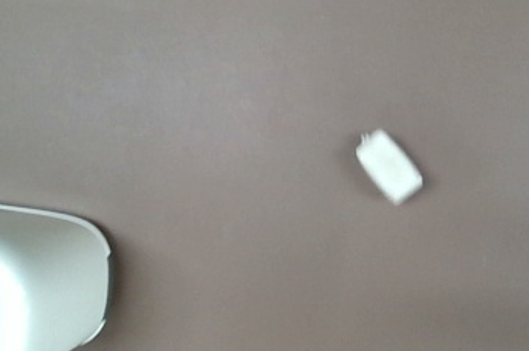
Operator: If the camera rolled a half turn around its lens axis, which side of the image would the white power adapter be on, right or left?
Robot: left
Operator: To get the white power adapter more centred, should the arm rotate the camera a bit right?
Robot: yes
